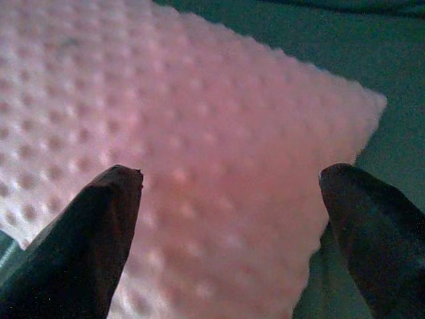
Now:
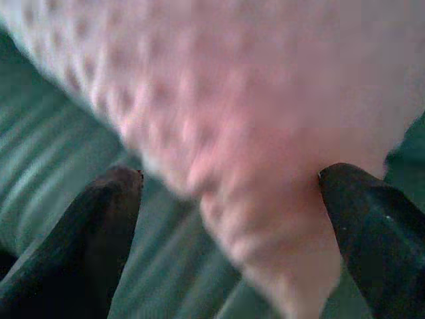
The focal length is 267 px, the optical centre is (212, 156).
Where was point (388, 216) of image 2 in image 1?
on the gripper
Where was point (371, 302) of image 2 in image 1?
on the gripper
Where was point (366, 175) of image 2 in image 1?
on the gripper
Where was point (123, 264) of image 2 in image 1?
on the gripper
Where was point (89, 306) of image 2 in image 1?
on the gripper
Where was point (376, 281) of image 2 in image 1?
on the gripper
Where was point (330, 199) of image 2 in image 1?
on the gripper
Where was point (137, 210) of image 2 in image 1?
on the gripper
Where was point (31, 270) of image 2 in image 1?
on the gripper
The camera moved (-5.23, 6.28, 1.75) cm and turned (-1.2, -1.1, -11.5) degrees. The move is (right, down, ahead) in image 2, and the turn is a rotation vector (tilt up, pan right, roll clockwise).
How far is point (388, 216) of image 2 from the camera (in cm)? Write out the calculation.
Same point in image 1: it moves with the camera, so can't triangulate
Depth by eye: about 6.4 cm
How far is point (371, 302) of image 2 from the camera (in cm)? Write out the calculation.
Same point in image 1: it moves with the camera, so can't triangulate
Depth by eye: about 7.0 cm
